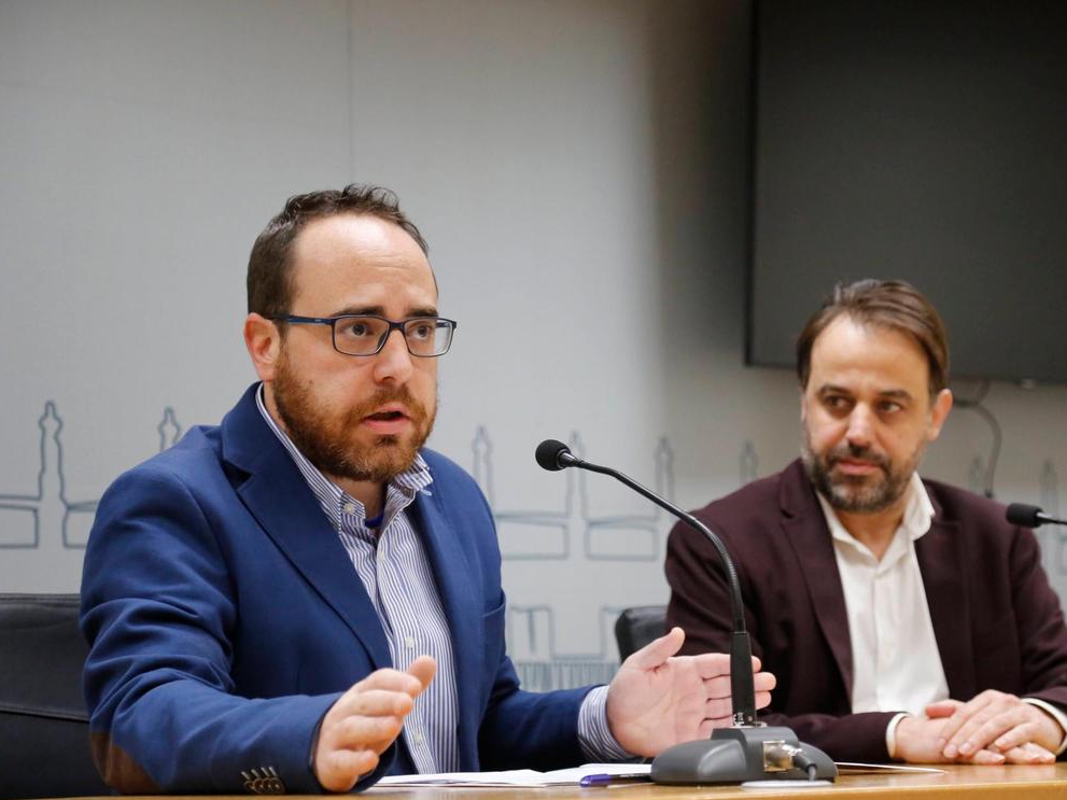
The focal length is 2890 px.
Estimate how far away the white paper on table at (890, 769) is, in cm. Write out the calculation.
Opposite edges: (836, 767), (940, 769)
True size across the line of sight ≈ 7.6 cm
Apparent size = √((940 − 836)² + (769 − 767)²) = 104 px
Distance from the camera = focal length × true size / apparent size = 2890 × 7.6 / 104 = 211.2 cm
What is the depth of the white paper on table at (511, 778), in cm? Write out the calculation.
Opposite edges: (375, 783), (650, 771)
True size across the line of sight ≈ 18.7 cm
Apparent size = √((650 − 375)² + (783 − 771)²) = 275 px
Distance from the camera = focal length × true size / apparent size = 2890 × 18.7 / 275 = 196.5 cm
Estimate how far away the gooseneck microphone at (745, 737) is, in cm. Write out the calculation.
Opposite edges: (559, 441), (733, 785)
True size across the line of sight ≈ 25.3 cm
Apparent size = √((733 − 559)² + (785 − 441)²) = 386 px
Distance from the camera = focal length × true size / apparent size = 2890 × 25.3 / 386 = 189.4 cm
